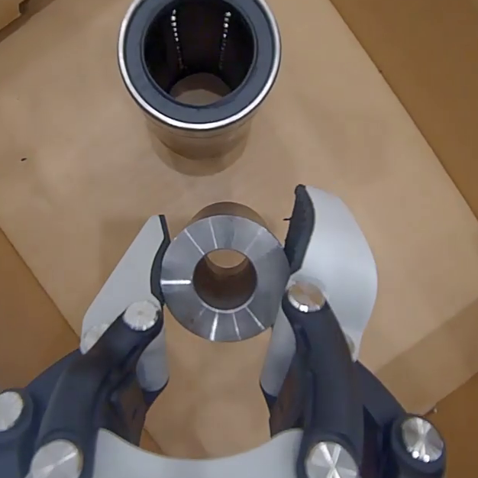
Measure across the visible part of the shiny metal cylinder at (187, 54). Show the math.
Physical size ≈ 4.9 cm
Edges: (124, 20), (265, 96)
Size in pixels = √((265 − 124)² + (96 − 20)²) = 160 px
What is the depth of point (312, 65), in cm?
17.3
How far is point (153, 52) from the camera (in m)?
0.121
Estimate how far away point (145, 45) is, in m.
0.112
